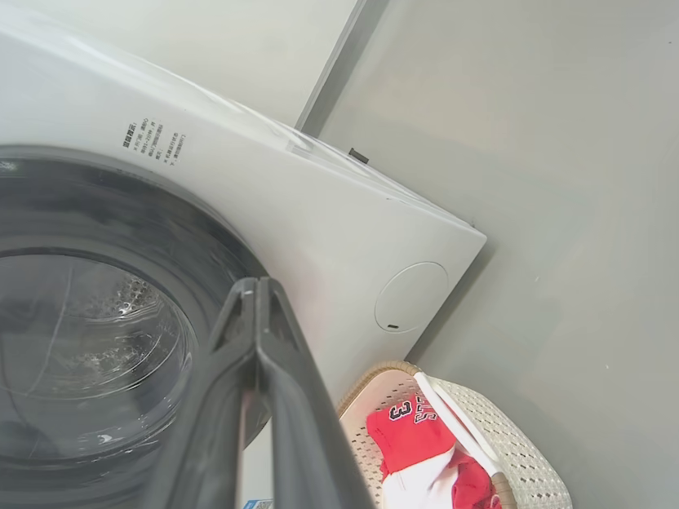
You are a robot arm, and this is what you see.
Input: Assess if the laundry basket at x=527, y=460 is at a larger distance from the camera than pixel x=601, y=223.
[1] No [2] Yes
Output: [1] No
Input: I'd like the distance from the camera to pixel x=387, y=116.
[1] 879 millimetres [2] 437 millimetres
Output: [1] 879 millimetres
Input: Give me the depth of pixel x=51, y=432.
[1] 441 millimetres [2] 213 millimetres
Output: [1] 441 millimetres
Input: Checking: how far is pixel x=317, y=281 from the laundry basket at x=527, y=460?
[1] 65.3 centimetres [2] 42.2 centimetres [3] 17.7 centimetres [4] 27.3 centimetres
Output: [4] 27.3 centimetres
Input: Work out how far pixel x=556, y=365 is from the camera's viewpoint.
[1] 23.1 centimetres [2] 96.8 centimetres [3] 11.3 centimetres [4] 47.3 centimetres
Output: [4] 47.3 centimetres
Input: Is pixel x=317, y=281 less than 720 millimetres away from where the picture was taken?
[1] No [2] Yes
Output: [2] Yes
